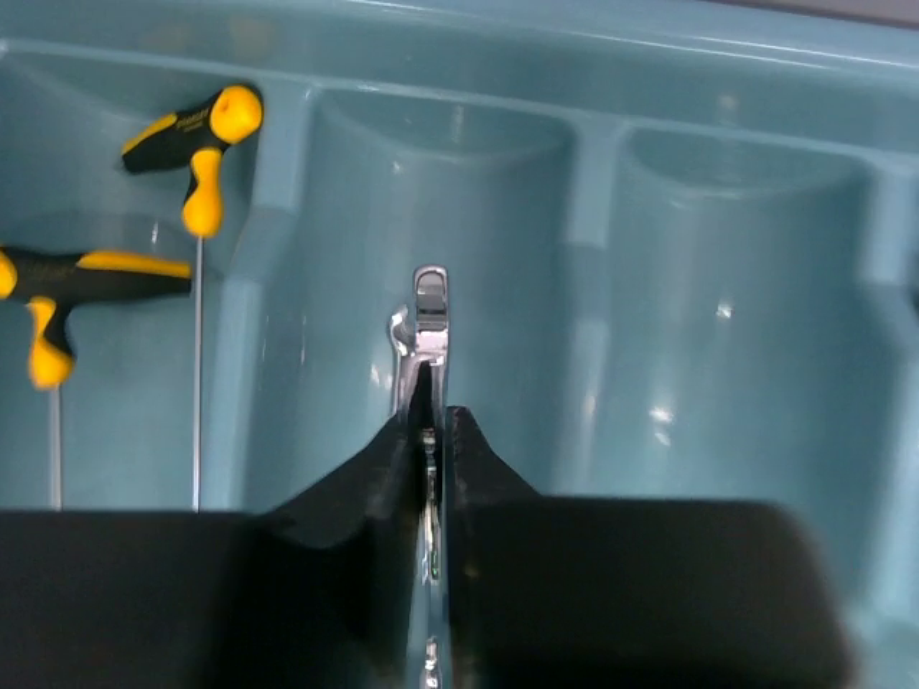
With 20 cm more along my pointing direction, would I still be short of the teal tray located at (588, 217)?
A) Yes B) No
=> B
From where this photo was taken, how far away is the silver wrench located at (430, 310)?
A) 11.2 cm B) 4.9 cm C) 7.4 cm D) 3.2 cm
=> A
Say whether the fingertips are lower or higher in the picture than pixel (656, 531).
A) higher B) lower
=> A
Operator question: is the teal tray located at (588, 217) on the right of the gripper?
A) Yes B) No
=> A
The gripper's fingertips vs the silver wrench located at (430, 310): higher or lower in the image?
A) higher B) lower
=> B
